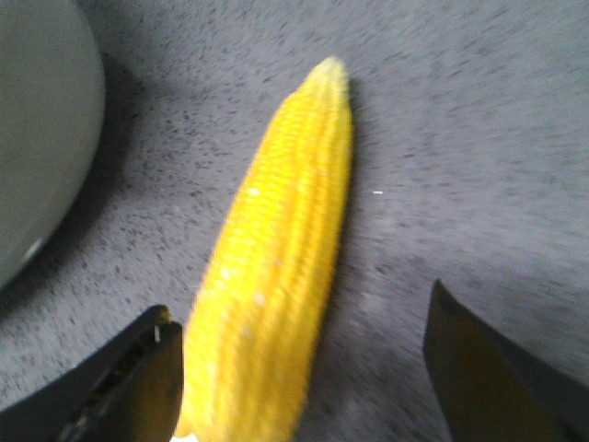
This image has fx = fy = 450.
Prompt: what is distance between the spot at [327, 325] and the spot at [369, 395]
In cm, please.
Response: 3.4

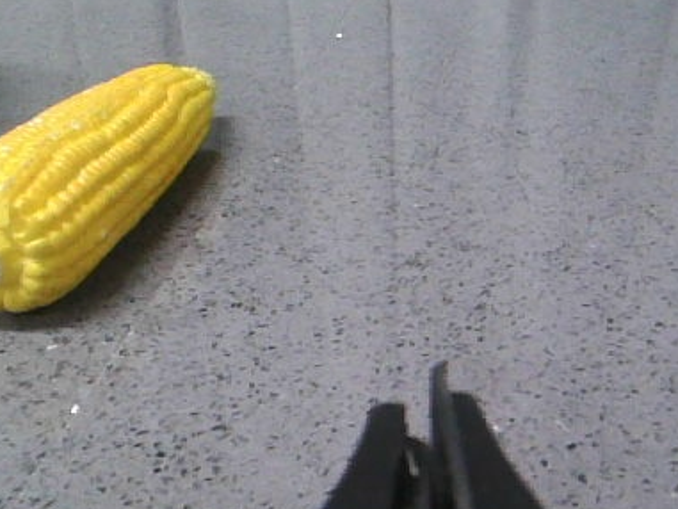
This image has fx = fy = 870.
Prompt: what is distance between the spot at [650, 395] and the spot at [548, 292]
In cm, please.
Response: 5.8

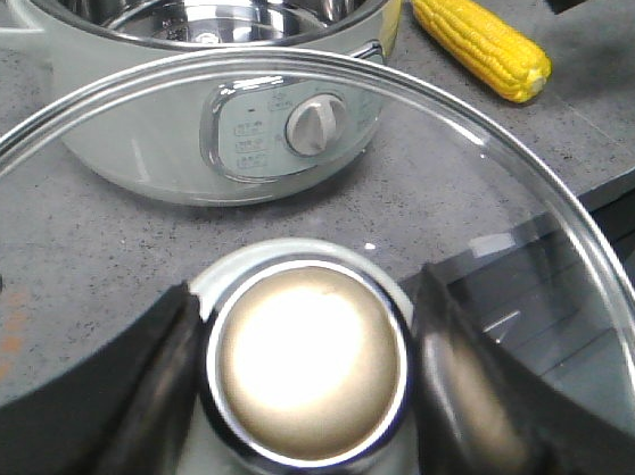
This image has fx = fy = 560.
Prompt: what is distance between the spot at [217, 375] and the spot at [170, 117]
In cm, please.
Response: 22.3

